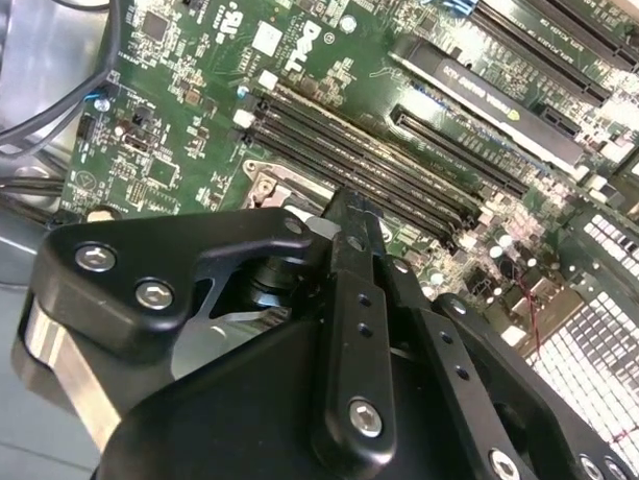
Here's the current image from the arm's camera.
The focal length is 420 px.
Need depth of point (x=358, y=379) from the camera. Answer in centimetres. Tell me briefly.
The camera is separated from point (x=358, y=379) by 6.9 cm.

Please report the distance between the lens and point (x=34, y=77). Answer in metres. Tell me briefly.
In this image, the depth of point (x=34, y=77) is roughly 0.236 m.

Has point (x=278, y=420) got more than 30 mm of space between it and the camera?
yes

